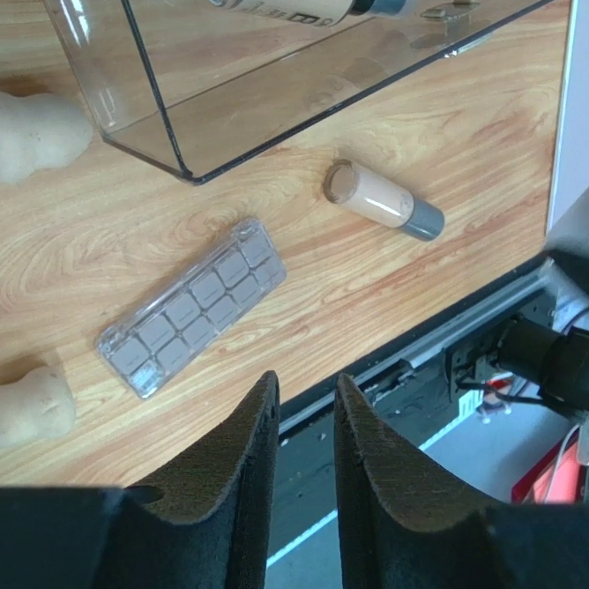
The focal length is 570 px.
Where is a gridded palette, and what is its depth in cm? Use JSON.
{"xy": [149, 345], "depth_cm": 35.0}
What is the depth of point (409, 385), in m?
0.570
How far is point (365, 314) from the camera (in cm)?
49.2
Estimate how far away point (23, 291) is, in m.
0.303
